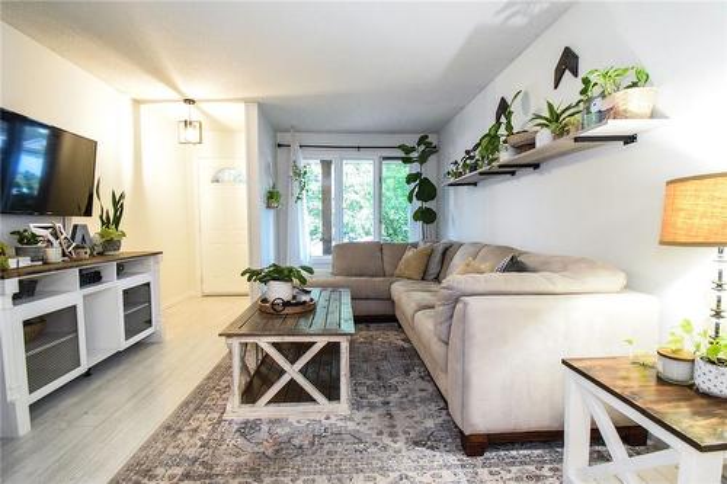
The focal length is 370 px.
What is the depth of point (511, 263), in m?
2.271
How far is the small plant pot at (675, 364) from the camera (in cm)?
125.1
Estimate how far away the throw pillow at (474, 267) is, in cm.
283.6
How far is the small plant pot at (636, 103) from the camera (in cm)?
169.4
